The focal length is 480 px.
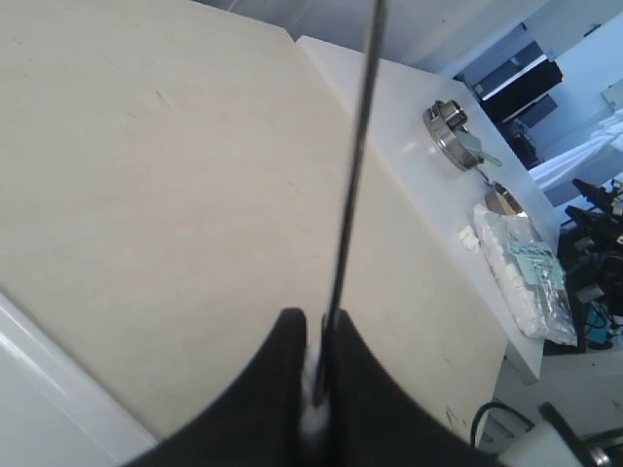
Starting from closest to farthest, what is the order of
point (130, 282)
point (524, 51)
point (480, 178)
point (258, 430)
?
point (258, 430), point (130, 282), point (480, 178), point (524, 51)

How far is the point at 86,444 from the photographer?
0.887 ft

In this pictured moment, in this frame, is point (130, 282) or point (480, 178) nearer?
point (130, 282)

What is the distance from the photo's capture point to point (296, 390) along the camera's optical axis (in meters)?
0.081

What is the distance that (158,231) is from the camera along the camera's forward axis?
405mm

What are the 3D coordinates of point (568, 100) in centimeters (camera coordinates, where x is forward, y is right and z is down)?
(509.1, 270.4, -116.4)

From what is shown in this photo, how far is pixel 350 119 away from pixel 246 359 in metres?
0.618

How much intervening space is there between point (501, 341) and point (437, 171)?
423mm

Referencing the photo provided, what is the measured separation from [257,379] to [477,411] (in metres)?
0.618

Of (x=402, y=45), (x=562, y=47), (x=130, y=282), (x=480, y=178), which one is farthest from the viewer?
(x=562, y=47)

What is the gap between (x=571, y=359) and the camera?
1482 millimetres

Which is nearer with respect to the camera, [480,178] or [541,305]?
[541,305]

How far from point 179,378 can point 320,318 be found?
0.878 feet

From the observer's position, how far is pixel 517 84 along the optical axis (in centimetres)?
488.6

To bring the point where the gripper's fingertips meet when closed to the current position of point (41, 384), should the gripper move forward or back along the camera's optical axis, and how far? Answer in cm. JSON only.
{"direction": "forward", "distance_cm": 15.2}

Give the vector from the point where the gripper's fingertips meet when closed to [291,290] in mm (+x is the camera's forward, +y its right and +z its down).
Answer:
(367, -21, 48)

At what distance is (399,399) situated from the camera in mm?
78

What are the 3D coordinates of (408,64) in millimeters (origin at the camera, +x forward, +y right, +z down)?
(1731, 351, -528)

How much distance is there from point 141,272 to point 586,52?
18.500ft

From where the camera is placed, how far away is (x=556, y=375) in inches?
58.78

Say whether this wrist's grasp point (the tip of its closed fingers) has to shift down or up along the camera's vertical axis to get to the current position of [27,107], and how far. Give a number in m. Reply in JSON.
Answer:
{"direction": "up", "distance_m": 0.114}

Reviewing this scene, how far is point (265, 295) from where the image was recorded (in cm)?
45.4

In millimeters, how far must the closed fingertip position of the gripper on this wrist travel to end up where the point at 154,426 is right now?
237

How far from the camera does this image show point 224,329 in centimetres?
39.4

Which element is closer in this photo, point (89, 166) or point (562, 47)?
point (89, 166)

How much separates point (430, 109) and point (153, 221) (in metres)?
1.017

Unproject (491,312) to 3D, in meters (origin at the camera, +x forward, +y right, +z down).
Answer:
(0.844, 0.315, 0.177)
